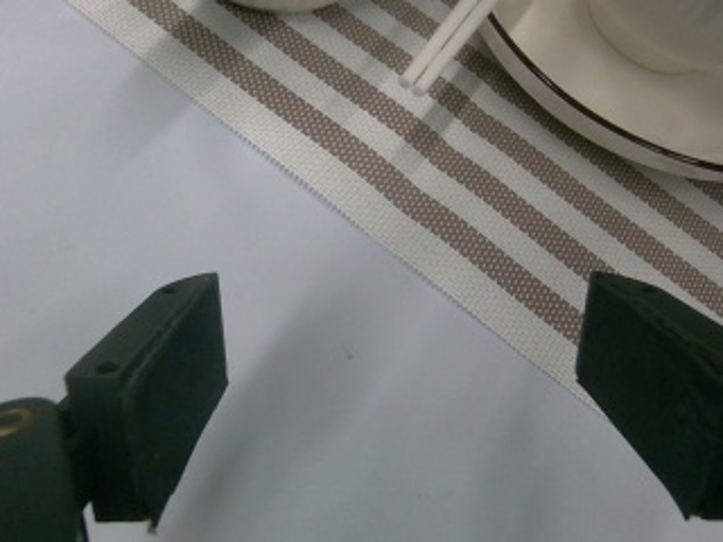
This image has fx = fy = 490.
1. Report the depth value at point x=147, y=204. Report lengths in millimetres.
150 millimetres
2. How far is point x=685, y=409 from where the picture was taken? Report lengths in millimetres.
71 millimetres
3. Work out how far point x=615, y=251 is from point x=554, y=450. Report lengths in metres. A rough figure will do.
0.08 metres
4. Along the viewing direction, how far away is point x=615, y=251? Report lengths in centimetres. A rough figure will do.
18 centimetres
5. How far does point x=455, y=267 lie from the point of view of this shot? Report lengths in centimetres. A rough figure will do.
16 centimetres
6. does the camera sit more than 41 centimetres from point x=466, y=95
No
